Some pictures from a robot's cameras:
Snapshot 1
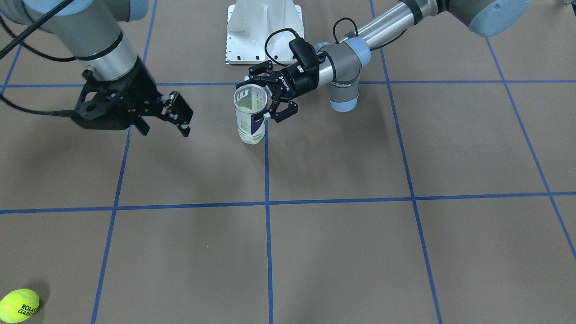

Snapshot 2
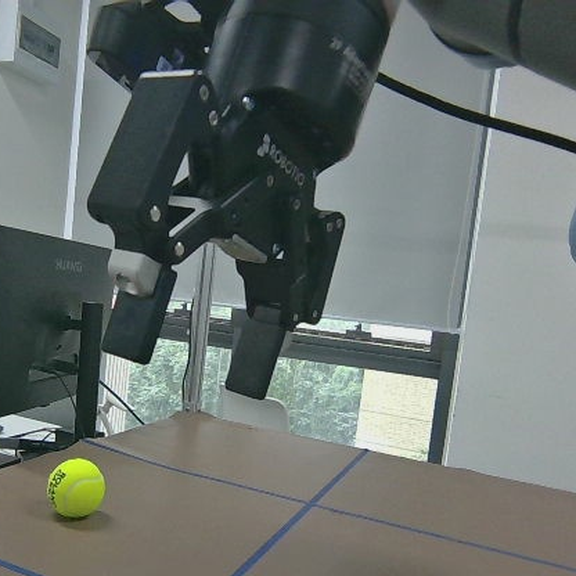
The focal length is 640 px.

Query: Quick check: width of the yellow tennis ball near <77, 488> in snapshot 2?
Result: That'd be about 6.8 centimeters.
